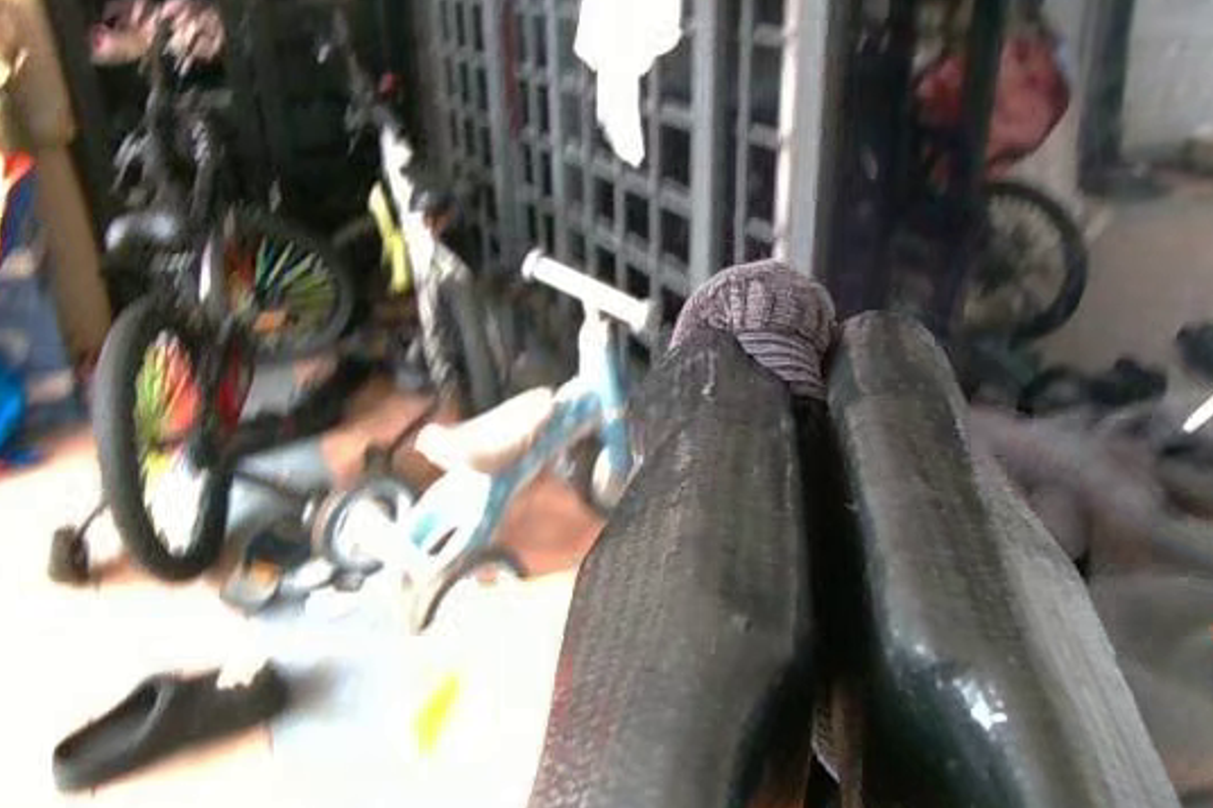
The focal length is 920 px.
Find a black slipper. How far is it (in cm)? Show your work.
Pixel: (166, 716)
Edges: (150, 677), (177, 749)
Apparent size = √((177 − 150)² + (749 − 677)²) = 77 px
Real size ≈ 9.3 cm
Depth = focal length × real size ÷ apparent size = 920 × 9.3 ÷ 77 = 111.1 cm
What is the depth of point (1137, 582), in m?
0.240
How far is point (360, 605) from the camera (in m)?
1.375
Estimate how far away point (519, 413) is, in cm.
139.3
